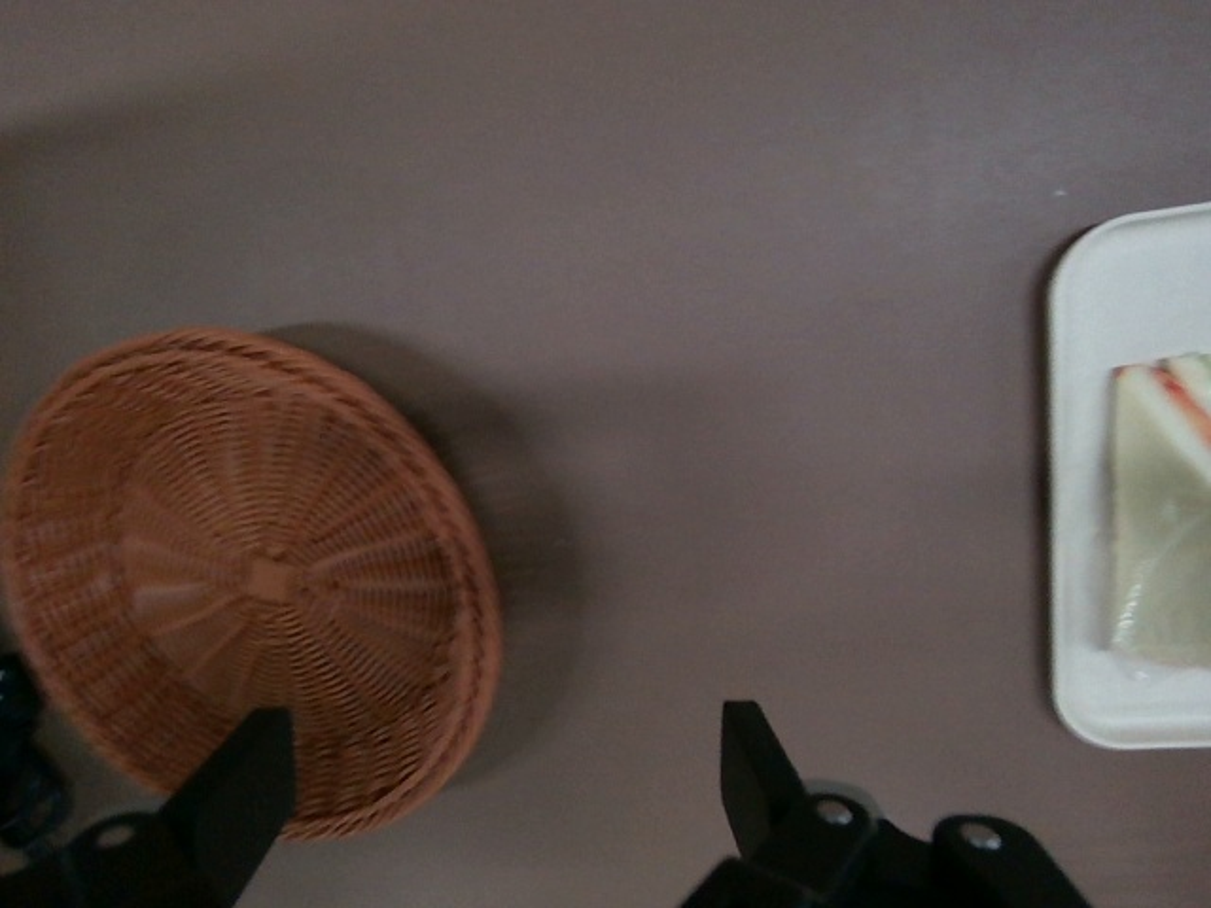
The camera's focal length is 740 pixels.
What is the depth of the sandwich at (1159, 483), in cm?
37.6
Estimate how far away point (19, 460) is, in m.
0.386
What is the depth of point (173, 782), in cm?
43.1
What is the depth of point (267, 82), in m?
0.374
